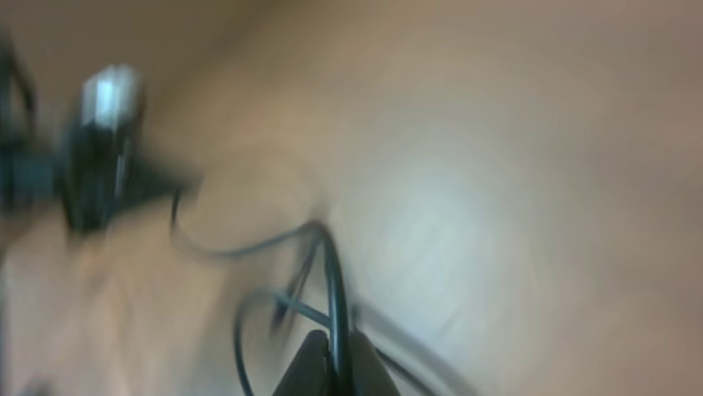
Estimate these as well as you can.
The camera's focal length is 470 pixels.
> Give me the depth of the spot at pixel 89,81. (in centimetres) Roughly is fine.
Maybe 77 cm.
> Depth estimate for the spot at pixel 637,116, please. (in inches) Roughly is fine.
14 in.
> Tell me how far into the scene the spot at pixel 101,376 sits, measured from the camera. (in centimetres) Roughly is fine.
50 cm or so.
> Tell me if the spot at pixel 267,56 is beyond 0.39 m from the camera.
Yes.
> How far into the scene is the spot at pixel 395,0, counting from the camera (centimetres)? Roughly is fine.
64 cm from the camera.
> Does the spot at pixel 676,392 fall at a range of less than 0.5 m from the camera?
Yes.
